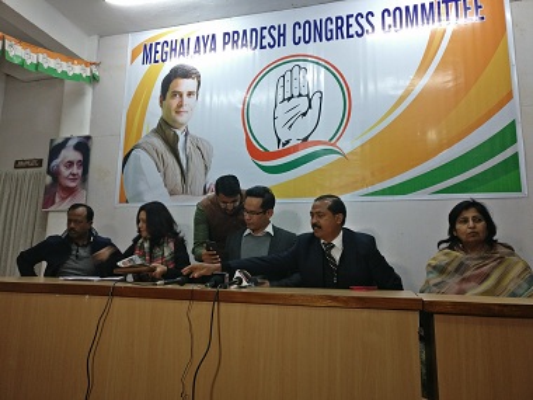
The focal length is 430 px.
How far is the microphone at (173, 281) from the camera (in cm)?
217.0
